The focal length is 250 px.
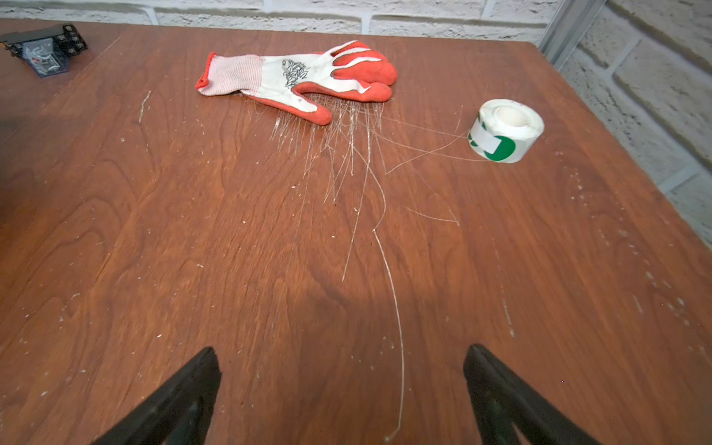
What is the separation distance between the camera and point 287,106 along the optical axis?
0.253 m

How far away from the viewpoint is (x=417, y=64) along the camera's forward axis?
1.075 ft

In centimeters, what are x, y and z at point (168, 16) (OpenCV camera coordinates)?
(-25.5, -27.8, 37.0)

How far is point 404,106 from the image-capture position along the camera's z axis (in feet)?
0.906

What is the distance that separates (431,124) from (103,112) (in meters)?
0.338

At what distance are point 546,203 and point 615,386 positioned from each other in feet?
0.403

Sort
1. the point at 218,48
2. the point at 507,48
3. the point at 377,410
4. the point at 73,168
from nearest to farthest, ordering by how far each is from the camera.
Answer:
the point at 377,410
the point at 73,168
the point at 218,48
the point at 507,48

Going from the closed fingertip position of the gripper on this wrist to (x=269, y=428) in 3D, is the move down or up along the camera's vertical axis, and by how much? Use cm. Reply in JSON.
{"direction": "down", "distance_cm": 5.1}

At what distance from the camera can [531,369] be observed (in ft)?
0.473

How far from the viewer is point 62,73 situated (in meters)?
0.293

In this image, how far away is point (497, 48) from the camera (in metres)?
0.360

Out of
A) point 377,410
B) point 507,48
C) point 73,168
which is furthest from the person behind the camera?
point 507,48

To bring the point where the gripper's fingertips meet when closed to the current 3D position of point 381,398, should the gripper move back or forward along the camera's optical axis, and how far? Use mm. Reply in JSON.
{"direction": "forward", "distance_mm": 41}

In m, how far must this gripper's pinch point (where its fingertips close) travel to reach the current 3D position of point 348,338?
0.060

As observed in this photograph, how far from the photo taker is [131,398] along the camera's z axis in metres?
0.132

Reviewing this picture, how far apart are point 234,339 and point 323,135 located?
0.178 metres

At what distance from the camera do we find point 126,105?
265 millimetres

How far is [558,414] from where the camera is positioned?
2.45 inches

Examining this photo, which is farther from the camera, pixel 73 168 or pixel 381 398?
pixel 73 168

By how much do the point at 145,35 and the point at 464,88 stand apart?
0.437 m

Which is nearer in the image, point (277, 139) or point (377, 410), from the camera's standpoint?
point (377, 410)

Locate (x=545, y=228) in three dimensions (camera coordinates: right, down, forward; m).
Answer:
(0.160, 0.009, 0.197)

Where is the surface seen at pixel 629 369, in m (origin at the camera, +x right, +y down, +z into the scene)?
(0.167, 0.083, 0.145)

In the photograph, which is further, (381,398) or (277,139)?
(277,139)

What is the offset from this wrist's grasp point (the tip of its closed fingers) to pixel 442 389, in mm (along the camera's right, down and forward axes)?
(57, 39, 44)

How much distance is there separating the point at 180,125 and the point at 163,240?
126mm

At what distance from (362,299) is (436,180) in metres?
0.120
